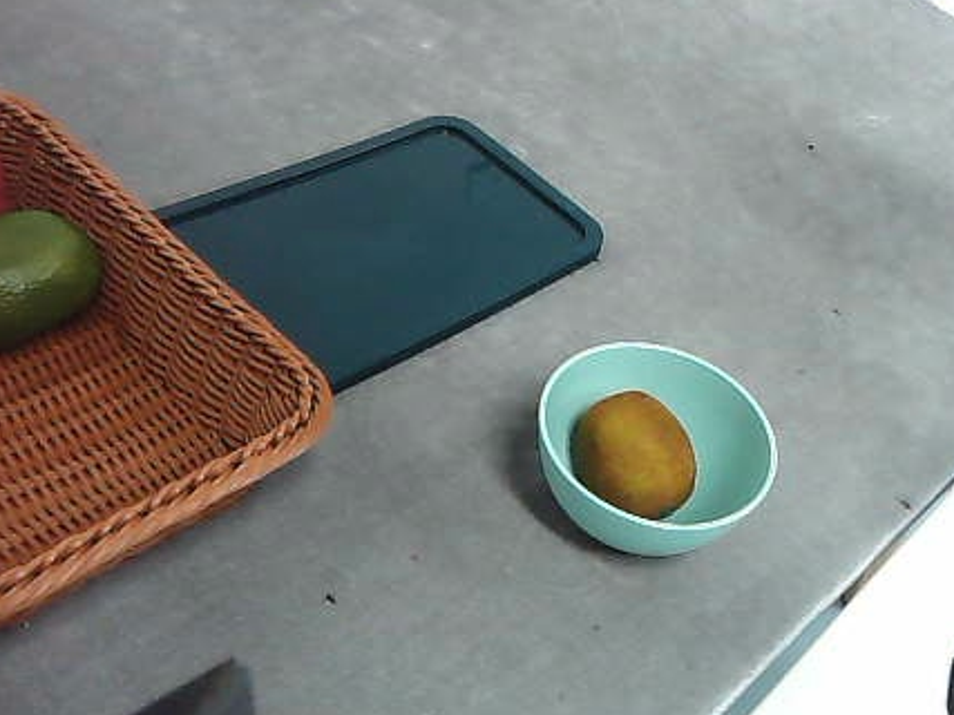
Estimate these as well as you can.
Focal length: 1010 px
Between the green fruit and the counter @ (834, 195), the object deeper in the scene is the counter.
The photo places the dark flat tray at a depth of 61.7 cm.
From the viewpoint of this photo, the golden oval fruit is 49.6 cm away.
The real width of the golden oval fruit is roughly 6.8 cm.
